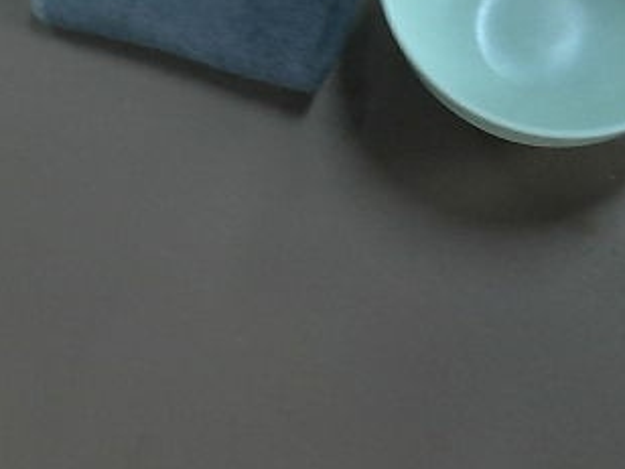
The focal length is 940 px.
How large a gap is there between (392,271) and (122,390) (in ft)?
0.381

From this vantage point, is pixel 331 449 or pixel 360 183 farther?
pixel 360 183

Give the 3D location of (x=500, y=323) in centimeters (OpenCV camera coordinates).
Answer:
(7.5, 3.5, 36.7)

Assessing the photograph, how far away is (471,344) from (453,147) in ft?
0.269

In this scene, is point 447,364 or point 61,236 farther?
point 61,236

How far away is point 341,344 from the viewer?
0.371 metres

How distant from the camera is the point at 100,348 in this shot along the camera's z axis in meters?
0.380

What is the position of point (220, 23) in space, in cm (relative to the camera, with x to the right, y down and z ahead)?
(-3.6, -8.5, 39.7)

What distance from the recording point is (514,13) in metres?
0.386

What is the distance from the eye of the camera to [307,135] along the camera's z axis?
0.394m

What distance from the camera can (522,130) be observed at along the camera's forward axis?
32.8 centimetres

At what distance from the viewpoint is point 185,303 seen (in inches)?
15.00

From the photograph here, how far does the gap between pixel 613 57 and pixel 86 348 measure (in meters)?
0.240

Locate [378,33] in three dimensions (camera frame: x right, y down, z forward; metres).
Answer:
(0.028, -0.084, 0.402)

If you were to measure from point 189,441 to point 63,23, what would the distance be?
0.178 meters

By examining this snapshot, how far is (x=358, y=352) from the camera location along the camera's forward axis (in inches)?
14.56

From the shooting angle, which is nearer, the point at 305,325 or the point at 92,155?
the point at 305,325

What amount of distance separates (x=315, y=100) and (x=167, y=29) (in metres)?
0.065

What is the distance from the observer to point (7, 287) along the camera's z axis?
0.389 m

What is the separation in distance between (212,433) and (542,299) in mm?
141

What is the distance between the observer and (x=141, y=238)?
389 mm
